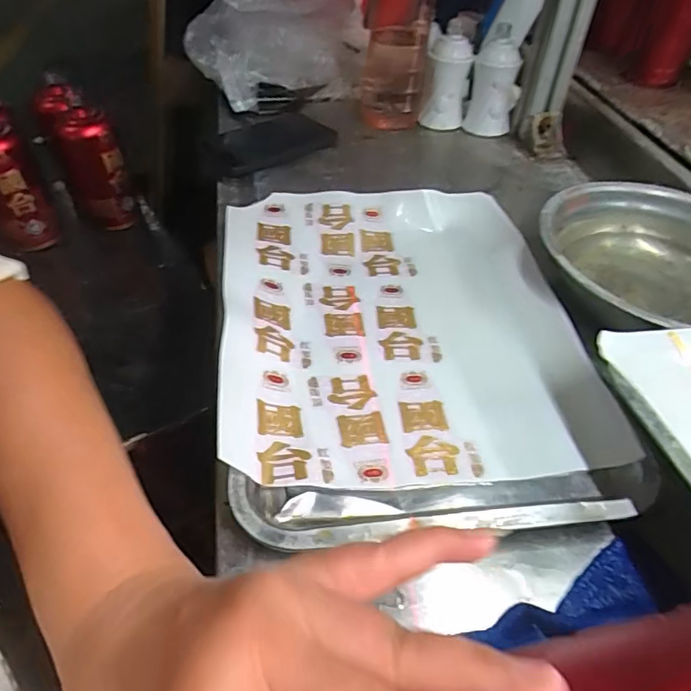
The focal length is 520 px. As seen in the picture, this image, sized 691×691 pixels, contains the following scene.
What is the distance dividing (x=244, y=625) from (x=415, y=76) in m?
0.649

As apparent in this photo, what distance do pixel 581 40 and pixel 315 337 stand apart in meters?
0.479

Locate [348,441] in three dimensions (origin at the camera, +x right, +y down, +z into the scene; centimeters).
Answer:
(0.2, 6.3, 33.6)

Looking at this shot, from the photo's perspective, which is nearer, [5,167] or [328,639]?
[328,639]

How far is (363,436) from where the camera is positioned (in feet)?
1.116

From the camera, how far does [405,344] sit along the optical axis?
0.403m

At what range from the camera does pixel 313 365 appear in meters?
0.380

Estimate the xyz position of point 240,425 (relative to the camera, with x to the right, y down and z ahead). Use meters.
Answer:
(-0.064, 0.049, 0.314)

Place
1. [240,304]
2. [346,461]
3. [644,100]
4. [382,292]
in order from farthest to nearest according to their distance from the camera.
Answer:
[644,100]
[382,292]
[240,304]
[346,461]

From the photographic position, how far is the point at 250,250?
0.446 meters

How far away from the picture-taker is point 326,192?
504mm

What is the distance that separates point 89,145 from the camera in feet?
2.396

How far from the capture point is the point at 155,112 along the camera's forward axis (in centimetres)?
125.8

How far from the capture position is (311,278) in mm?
448

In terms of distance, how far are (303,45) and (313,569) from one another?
0.725 meters

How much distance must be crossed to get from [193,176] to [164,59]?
29.9 centimetres

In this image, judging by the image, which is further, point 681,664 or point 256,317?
point 256,317

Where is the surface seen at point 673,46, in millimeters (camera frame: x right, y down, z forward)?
(448, -408, 707)

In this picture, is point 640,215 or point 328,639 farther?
point 640,215

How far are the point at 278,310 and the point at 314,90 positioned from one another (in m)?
0.467

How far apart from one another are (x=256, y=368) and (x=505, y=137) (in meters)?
0.503

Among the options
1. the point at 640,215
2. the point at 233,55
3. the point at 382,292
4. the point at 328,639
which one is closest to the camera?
the point at 328,639

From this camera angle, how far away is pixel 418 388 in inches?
14.72
